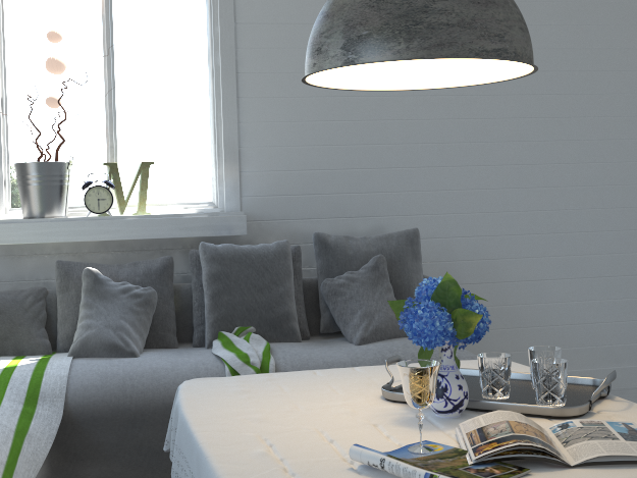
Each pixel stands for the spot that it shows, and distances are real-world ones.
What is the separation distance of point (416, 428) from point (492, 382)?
13.1 inches

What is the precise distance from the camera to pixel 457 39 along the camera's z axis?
2031 mm

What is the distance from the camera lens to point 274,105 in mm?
5422

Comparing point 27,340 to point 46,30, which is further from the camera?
point 46,30

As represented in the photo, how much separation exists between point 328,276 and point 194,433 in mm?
2809

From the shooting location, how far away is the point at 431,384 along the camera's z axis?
196cm

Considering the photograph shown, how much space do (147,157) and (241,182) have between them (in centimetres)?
58

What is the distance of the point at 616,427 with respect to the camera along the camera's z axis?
2090mm

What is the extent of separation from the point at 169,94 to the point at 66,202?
35.4 inches

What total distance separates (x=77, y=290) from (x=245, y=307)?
89 cm

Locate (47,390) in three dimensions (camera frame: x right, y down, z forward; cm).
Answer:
(-119, 66, 397)

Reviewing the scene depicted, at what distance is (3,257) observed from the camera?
5.14 m

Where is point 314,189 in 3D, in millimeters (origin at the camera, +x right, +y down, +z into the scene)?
(-25, -305, 5488)

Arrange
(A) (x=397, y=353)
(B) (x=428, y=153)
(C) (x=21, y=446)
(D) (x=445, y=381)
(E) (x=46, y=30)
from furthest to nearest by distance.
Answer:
(B) (x=428, y=153), (E) (x=46, y=30), (A) (x=397, y=353), (C) (x=21, y=446), (D) (x=445, y=381)

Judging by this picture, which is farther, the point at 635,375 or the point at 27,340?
the point at 635,375

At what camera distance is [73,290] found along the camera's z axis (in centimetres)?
477

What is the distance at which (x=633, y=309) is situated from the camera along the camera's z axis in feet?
19.5

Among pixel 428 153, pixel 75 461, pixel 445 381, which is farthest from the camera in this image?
pixel 428 153

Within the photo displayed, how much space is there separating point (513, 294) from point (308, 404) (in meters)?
3.48

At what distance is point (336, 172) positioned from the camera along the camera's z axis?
551 cm

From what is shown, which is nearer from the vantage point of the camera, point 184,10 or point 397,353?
point 397,353

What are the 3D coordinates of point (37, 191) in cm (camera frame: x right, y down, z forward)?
(-154, -26, 493)

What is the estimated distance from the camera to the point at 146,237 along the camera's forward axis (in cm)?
501
